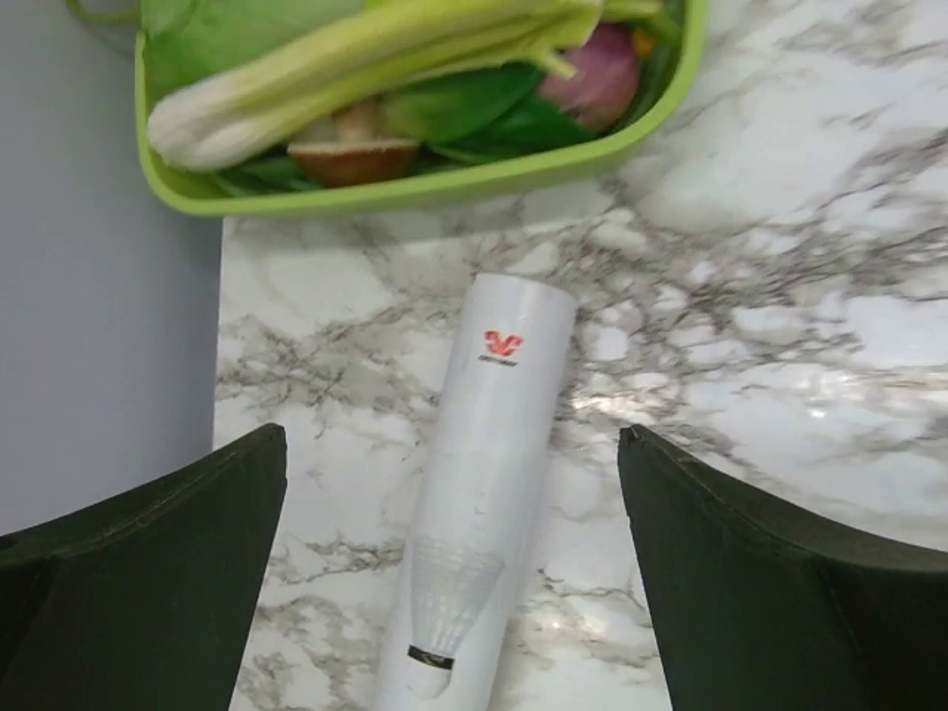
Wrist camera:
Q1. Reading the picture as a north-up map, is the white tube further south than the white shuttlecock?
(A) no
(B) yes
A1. A

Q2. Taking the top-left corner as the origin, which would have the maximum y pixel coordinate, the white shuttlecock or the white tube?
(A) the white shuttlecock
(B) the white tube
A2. A

